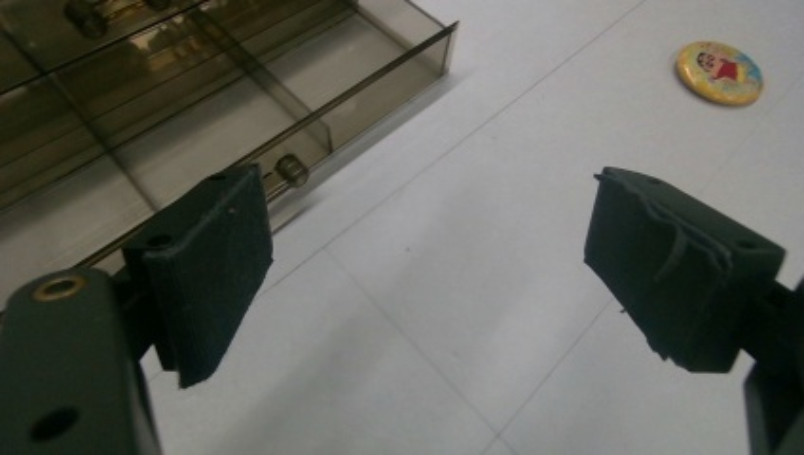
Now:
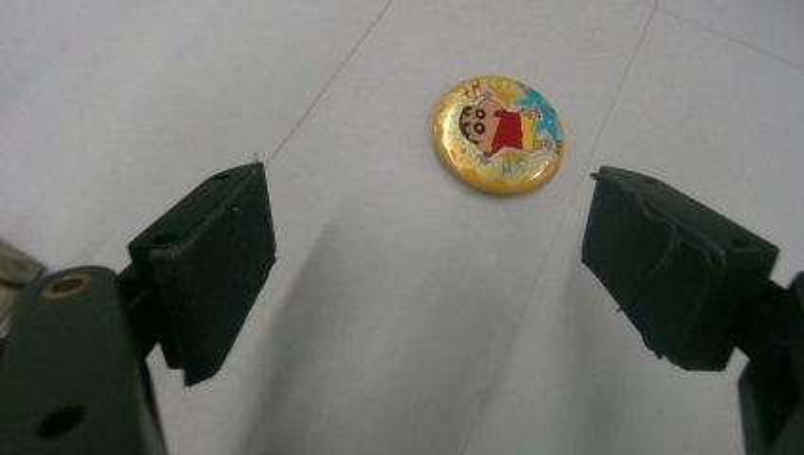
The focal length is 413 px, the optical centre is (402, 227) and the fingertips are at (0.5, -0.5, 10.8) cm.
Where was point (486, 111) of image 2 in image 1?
[715, 57]
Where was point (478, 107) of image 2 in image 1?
[710, 54]
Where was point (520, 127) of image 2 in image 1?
[736, 70]
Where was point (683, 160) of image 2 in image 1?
out of view
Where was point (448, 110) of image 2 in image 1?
[689, 52]
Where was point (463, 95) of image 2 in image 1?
[700, 47]
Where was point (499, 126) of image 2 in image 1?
[722, 66]
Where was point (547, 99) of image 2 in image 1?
[754, 61]
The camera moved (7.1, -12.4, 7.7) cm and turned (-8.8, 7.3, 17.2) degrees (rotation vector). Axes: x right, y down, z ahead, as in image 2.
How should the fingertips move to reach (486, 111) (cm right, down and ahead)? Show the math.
Same point in image 1: (715, 57)
Lens distortion: small
Corrected for the turn = (715, 57) rotated by (8.8, -7.3, -17.2) degrees = (592, -86)
Parallax in y = -86 - 111 = -197 px
Pixels from centre = -86 - 227 = -313 px
Depth = (focal length * move down - pixels from centre * move ahead) / parallax = (413 * (-12.4) - (-313) * 7.7) / (-197) = (-5121.2 - (-2410.1)) / (-197) = -2711.1 / (-197) = 13.8 cm
Right of the camera = (x - centre x) * depth / focal length = (486 - 402) * 13.8 / 413 = 2.8 cm
Down from the camera = (y - centre y) * depth / focal length = (111 - 227) * 13.8 / 413 = -3.9 cm
From the fingertips = (right, down, depth) - fingertips = (2.8, -3.9, 13.8) - (0.5, -0.5, 10.8) = (2.3, -3.4, 3.0) cm
If I closed now, would that point be between the fingertips? no
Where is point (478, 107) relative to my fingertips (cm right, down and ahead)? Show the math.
Same point in image 1: (710, 54)
Lens distortion: small
Corrected for the turn = (710, 54) rotated by (8.8, -7.3, -17.2) degrees = (586, -89)
Parallax in y = -89 - 107 = -196 px
Pixels from centre = -89 - 227 = -316 px
Depth = (focal length * move down - pixels from centre * move ahead) / parallax = (413 * (-12.4) - (-316) * 7.7) / (-196) = (-5121.2 - (-2433.2)) / (-196) = -2688 / (-196) = 13.7 cm
Right of the camera = (x - centre x) * depth / focal length = (478 - 402) * 13.7 / 413 = 2.5 cm
Down from the camera = (y - centre y) * depth / focal length = (107 - 227) * 13.7 / 413 = -4.0 cm
From the fingertips = (right, down, depth) - fingertips = (2.5, -4.0, 13.7) - (0.5, -0.5, 10.8) = (2.0, -3.5, 2.9) cm
If I closed now, would that point be between the fingertips? no
